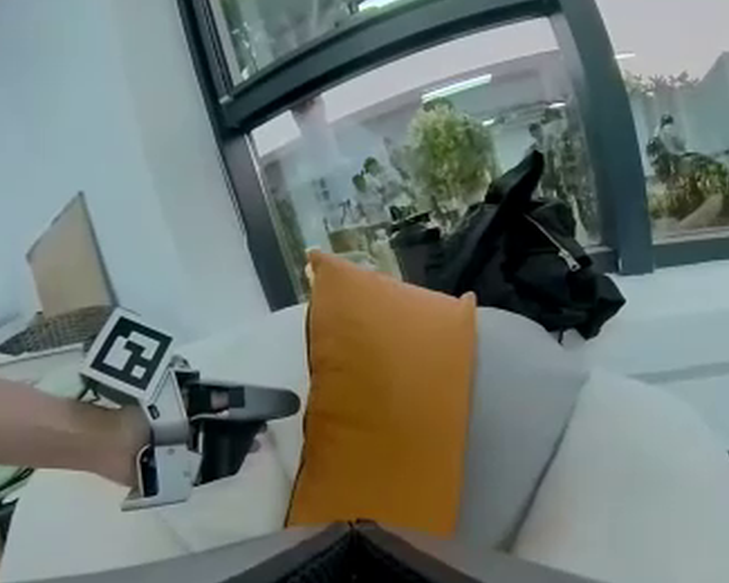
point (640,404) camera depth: 27.4 cm.
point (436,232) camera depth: 58.8 cm.
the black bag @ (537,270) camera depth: 42.4 cm.
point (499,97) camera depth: 74.6 cm.
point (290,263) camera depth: 106.0 cm.
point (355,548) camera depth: 8.1 cm.
